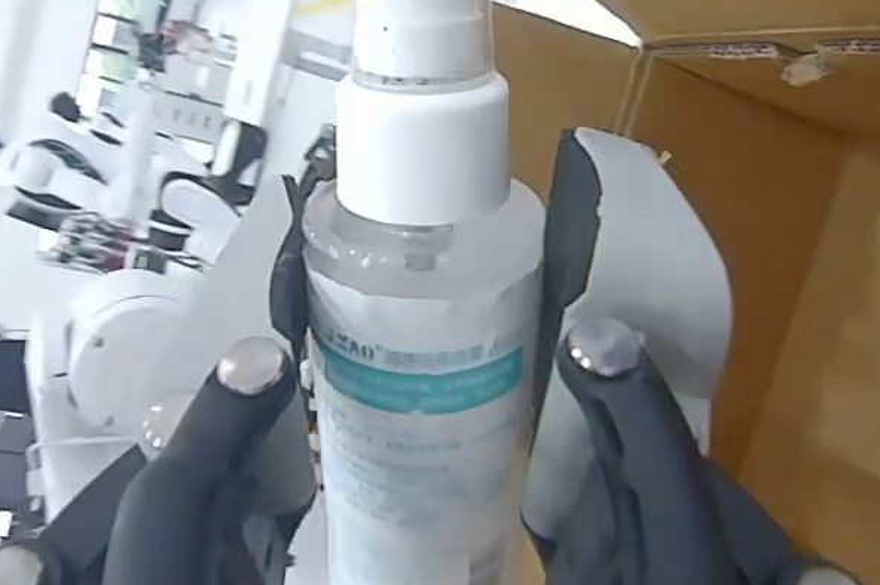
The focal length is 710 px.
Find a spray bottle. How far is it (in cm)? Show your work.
Location: (420, 245)
Edges: (306, 265), (539, 265)
Size in pixels = 539 - 306 = 233 px
True size: about 3.5 cm
Distance = focal length * true size / size in pixels = 710 * 3.5 / 233 = 10.7 cm
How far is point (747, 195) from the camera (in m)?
0.37
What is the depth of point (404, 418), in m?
0.11
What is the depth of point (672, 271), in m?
0.10
